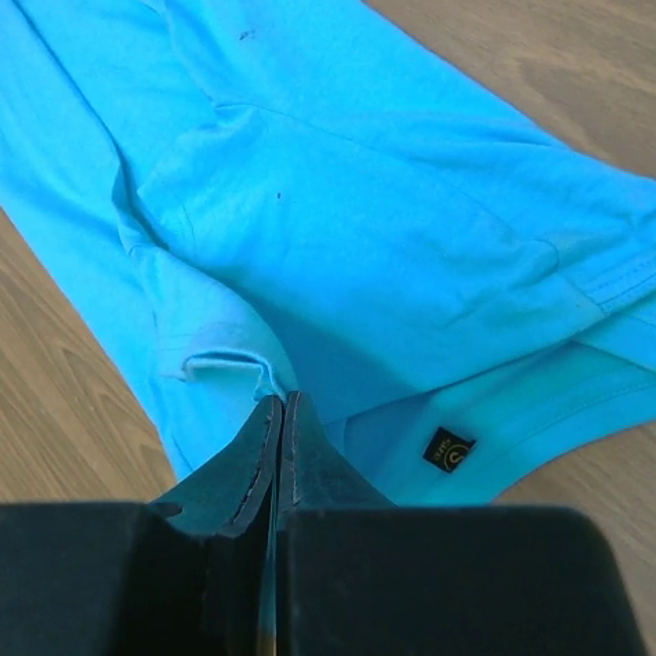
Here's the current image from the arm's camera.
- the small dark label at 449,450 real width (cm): 1.6
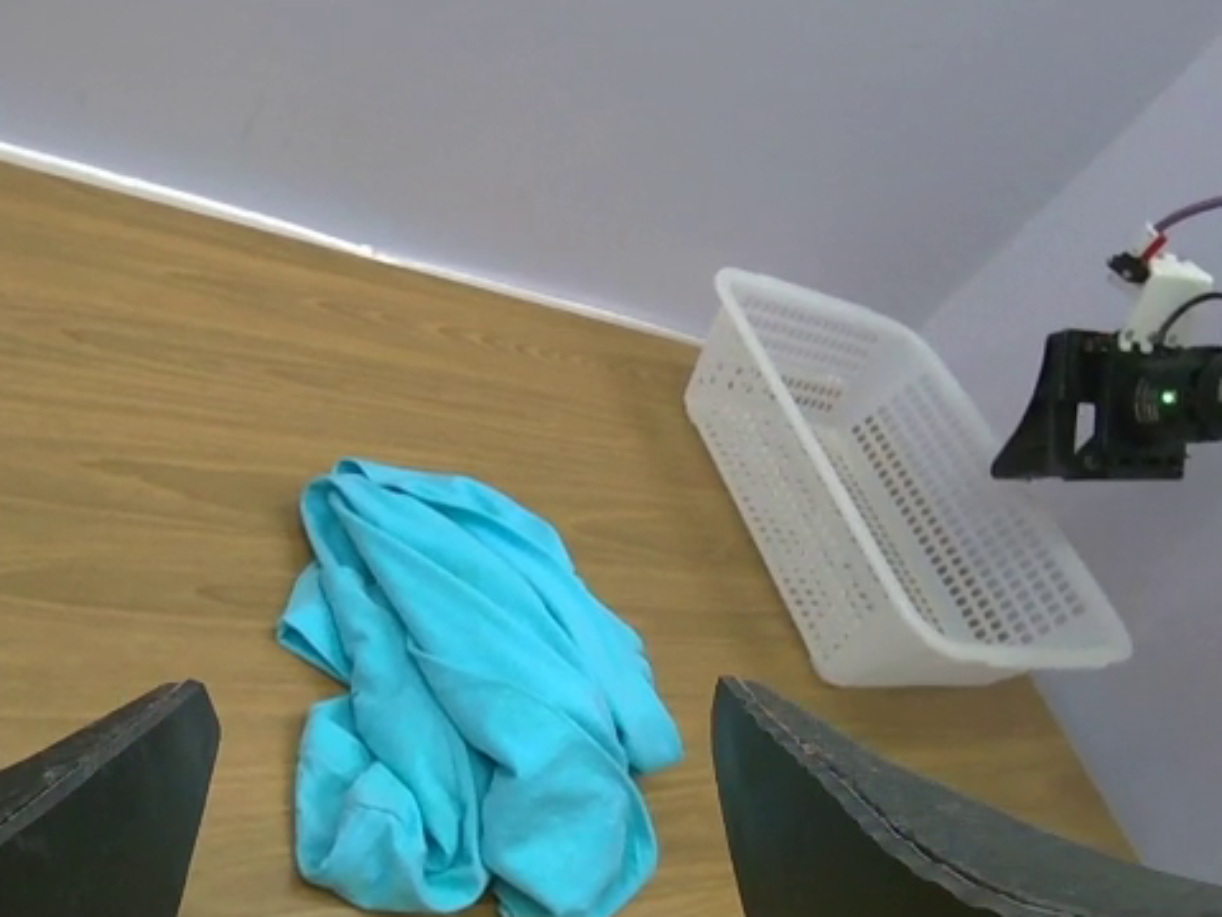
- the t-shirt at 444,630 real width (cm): 16.8
